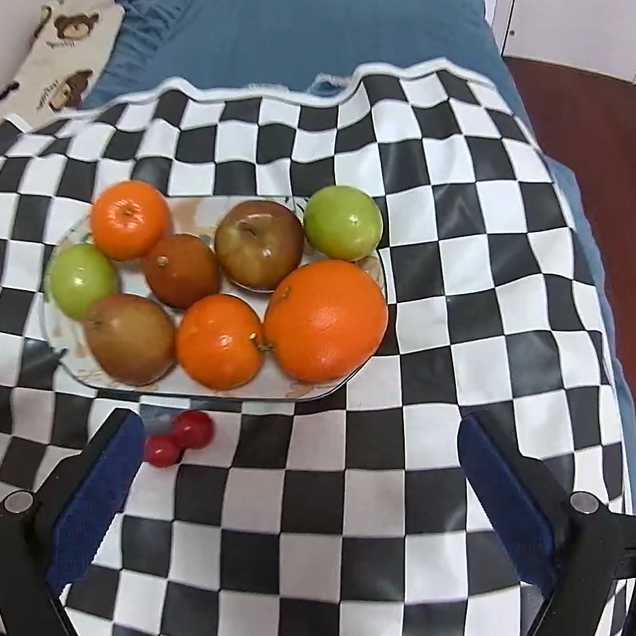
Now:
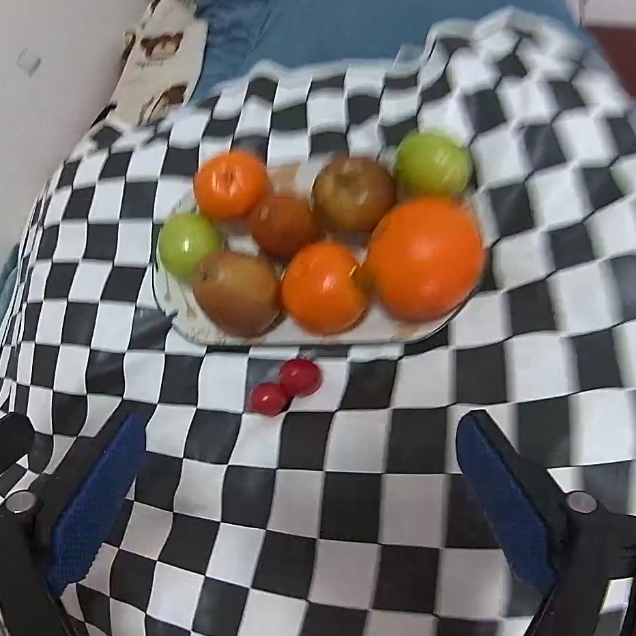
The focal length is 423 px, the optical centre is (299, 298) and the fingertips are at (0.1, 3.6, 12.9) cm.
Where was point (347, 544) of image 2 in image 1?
[249, 596]
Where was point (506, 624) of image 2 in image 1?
out of view
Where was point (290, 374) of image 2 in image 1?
[183, 429]
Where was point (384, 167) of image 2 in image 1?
[293, 213]
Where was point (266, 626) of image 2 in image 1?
out of view
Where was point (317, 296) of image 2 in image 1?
[213, 355]
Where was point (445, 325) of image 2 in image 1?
[342, 386]
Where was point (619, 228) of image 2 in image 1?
[531, 303]
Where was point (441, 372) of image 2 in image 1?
[337, 435]
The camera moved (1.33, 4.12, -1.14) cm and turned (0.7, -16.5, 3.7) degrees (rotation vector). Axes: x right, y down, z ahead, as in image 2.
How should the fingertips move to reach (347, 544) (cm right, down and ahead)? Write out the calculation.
In image 1: (249, 596)
Lens distortion: too large to triangulate
Depth ≈ 22.2 cm
Right of the camera ≈ 2.9 cm
Down from the camera ≈ 14.9 cm
From the fingertips = (right, down, depth) - fingertips = (2.9, 14.9, 22.2) - (0.1, 3.6, 12.9) = (2.8, 11.3, 9.3) cm
Between the fingers? no
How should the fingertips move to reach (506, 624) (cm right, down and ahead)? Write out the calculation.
In image 1: out of view, so can't triangulate
Depth ≈ 15.2 cm
Right of the camera ≈ 10.9 cm
Down from the camera ≈ 17.2 cm
From the fingertips = (right, down, depth) - fingertips = (10.9, 17.2, 15.2) - (0.1, 3.6, 12.9) = (10.8, 13.6, 2.3) cm
Between the fingers? no
